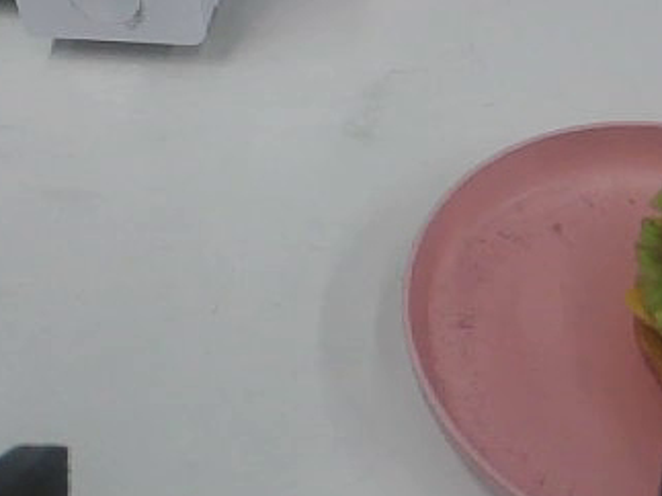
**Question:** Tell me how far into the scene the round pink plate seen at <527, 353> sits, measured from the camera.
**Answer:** I'd estimate 401 millimetres.

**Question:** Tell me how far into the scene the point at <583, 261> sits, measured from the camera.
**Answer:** I'd estimate 430 millimetres.

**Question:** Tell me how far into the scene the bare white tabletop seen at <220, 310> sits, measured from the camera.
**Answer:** I'd estimate 432 millimetres.

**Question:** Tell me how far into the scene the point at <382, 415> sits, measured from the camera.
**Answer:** I'd estimate 395 millimetres.

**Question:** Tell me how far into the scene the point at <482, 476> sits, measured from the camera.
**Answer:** I'd estimate 359 millimetres.

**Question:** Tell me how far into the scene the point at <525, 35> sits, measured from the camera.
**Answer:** I'd estimate 546 millimetres.

